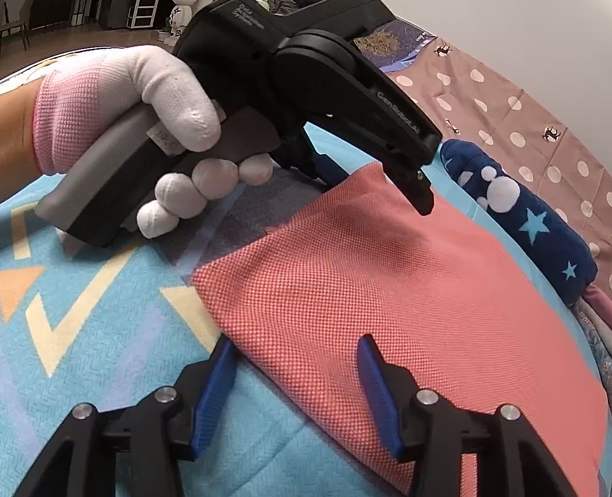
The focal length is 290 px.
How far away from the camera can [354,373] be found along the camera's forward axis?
0.111 m

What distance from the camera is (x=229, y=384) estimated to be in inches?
3.75

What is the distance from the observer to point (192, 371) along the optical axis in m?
0.085

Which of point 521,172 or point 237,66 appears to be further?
point 521,172

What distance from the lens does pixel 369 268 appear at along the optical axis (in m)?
0.159

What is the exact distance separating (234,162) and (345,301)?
84 mm

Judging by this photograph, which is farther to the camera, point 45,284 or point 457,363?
point 457,363

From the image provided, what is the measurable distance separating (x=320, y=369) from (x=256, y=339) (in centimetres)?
2.7

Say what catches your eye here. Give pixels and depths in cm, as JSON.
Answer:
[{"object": "coral garment", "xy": [390, 297], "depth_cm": 15.0}]

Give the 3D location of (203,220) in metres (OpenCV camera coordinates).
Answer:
(-0.057, -0.016, 0.155)

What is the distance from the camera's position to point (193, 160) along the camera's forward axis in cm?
12.3

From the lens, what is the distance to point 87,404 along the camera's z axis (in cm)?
5.9

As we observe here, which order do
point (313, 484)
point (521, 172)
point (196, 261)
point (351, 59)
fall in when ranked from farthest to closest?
1. point (521, 172)
2. point (196, 261)
3. point (351, 59)
4. point (313, 484)

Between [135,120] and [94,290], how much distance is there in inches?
3.00

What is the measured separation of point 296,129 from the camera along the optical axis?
0.144 m

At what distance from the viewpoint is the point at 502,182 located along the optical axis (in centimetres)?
40.2

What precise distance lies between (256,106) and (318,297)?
0.096 metres

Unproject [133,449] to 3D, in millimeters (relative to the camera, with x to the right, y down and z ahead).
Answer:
(-40, 47, 47)
